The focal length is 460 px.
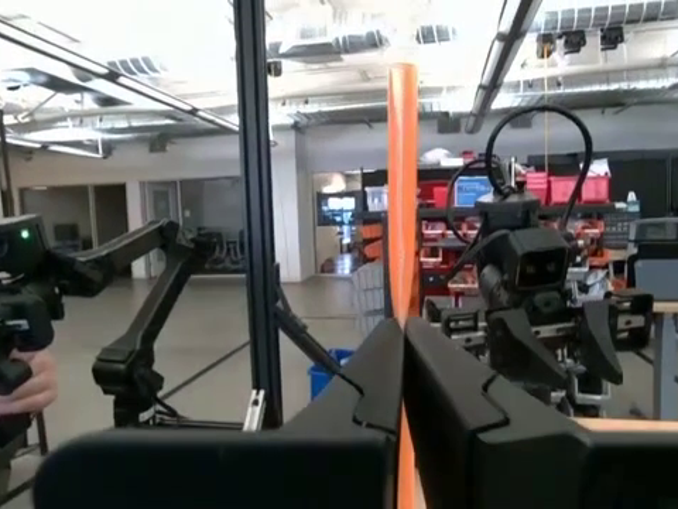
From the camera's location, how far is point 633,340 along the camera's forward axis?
40.0 cm

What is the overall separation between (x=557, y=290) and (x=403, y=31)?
360.5 centimetres

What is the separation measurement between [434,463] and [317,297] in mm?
4757

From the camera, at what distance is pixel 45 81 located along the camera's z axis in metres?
4.390

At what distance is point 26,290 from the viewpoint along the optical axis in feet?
1.868

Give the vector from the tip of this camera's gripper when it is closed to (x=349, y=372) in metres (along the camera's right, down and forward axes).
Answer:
(-0.012, 0.000, -0.035)

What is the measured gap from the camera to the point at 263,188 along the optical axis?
66.1 centimetres

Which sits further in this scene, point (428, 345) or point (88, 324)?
point (88, 324)

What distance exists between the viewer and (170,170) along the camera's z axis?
5198mm

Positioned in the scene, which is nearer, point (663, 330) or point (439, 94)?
point (663, 330)

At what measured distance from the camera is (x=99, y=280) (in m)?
0.663

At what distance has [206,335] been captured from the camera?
173.48 inches

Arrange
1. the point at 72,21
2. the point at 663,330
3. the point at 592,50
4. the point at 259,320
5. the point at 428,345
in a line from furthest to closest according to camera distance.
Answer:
1. the point at 592,50
2. the point at 72,21
3. the point at 663,330
4. the point at 259,320
5. the point at 428,345

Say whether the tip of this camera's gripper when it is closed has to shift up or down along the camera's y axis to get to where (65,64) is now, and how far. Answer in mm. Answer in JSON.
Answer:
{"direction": "up", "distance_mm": 1473}

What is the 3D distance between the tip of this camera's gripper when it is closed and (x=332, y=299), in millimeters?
4627

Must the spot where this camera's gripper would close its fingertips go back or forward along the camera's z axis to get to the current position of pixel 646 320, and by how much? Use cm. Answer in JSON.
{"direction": "forward", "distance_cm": 28.9}

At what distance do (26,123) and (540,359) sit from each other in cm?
604.9

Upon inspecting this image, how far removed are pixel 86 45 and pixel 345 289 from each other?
3.274 m

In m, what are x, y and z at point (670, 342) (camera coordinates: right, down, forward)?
(1.747, 0.465, 2.316)

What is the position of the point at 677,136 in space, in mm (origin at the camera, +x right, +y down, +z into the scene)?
(3340, -1166, 4344)

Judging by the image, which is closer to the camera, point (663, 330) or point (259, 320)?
point (259, 320)

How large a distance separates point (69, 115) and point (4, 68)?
34.50 inches

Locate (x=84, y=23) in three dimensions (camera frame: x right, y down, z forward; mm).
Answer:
(-2010, -1825, 3636)

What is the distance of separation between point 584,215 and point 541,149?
2868 mm

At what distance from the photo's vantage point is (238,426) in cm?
72.0

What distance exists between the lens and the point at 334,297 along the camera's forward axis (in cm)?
476.9

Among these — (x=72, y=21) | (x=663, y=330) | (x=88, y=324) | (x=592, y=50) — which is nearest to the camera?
(x=663, y=330)
